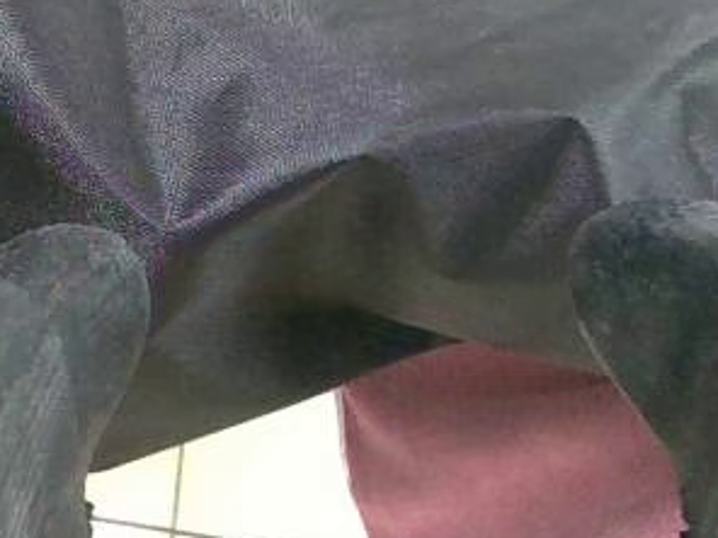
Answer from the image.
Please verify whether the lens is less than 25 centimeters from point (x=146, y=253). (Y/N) Y
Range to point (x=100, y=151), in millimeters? 122 millimeters
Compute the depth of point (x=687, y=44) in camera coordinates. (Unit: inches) 6.7 inches
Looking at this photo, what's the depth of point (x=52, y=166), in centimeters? 12.0 centimeters
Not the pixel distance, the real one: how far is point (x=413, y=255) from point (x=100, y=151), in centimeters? 5.1 centimeters
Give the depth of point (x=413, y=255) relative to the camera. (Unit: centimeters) 15.0 centimeters
